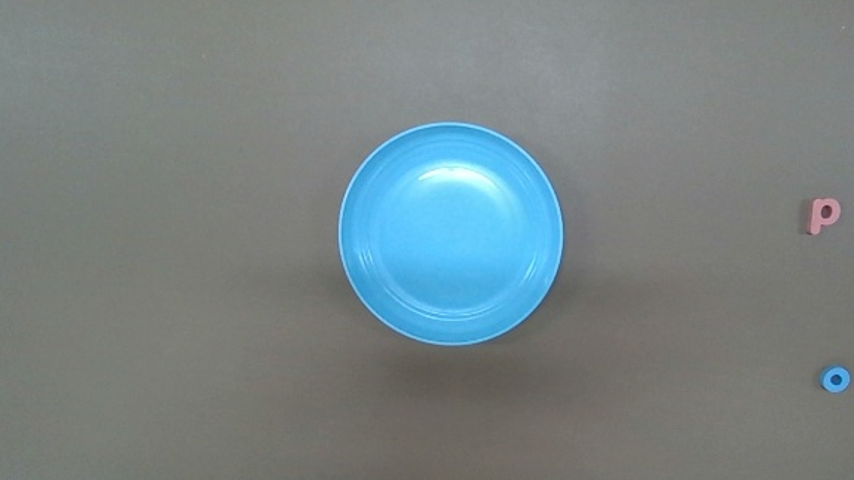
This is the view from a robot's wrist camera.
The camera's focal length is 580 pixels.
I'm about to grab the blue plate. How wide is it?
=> 19.7 cm
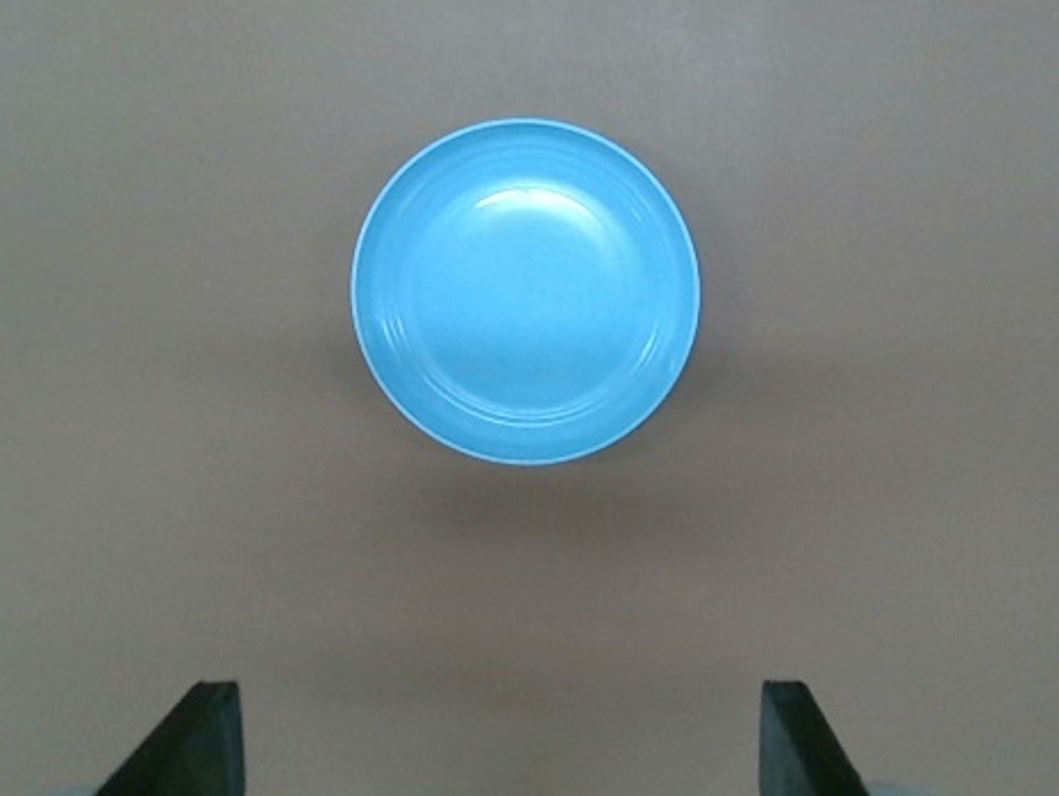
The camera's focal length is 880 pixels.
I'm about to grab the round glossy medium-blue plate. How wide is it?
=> 19.8 cm
